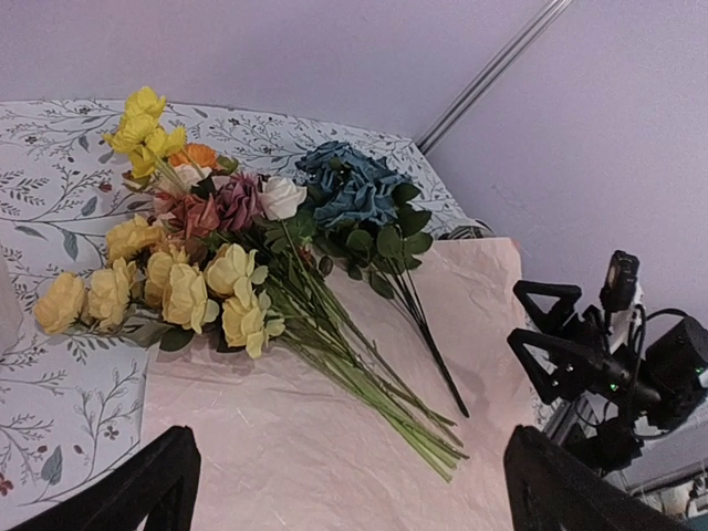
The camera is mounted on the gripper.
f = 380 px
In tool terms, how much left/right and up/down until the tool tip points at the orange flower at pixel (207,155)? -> 17.9 cm left, 2.0 cm up
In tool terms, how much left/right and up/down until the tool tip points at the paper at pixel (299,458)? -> 4.9 cm left, 21.6 cm down
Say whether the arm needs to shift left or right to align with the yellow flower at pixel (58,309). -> Left
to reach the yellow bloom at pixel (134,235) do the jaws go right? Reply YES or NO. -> NO
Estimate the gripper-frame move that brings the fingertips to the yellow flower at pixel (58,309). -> 23.4 cm left, 5.0 cm down, 13.4 cm forward
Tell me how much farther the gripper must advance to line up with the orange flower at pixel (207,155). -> 38.2 cm
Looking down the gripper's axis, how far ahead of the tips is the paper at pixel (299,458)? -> 14.5 cm
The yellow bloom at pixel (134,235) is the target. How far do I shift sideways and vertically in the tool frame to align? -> 19.9 cm left, 2.3 cm down
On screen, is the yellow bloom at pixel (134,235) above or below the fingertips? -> Above
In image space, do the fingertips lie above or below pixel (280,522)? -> Above
